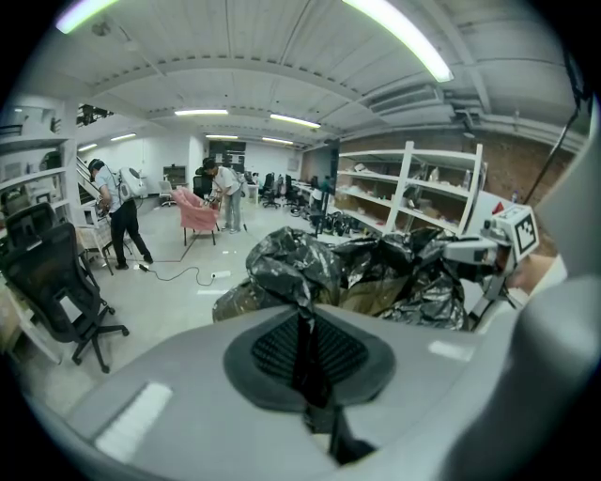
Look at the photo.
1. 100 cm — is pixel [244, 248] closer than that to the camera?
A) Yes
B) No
B
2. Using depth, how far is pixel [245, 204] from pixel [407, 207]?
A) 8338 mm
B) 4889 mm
B
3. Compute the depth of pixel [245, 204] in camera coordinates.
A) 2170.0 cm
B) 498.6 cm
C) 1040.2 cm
B
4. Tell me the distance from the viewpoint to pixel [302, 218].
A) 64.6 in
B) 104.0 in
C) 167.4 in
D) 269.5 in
C
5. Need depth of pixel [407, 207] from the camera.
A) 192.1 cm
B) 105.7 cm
A
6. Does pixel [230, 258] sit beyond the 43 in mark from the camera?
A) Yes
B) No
A
